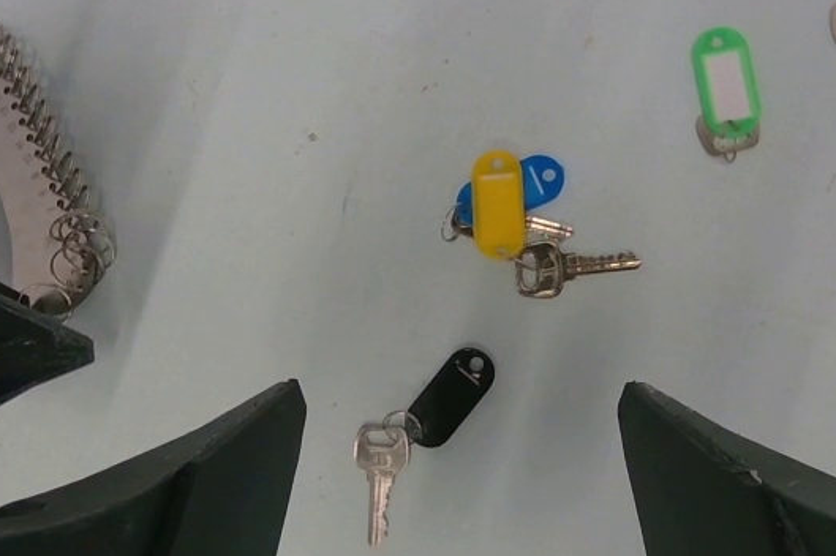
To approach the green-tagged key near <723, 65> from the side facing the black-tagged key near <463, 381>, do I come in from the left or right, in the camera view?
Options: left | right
left

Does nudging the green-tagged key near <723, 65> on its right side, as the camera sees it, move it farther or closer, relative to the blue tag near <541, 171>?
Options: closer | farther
closer

